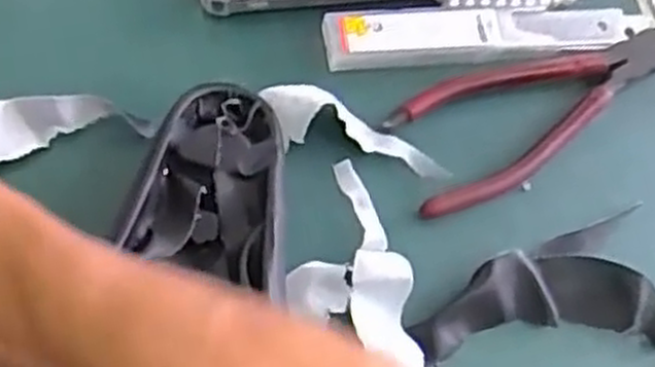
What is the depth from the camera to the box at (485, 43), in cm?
37.6
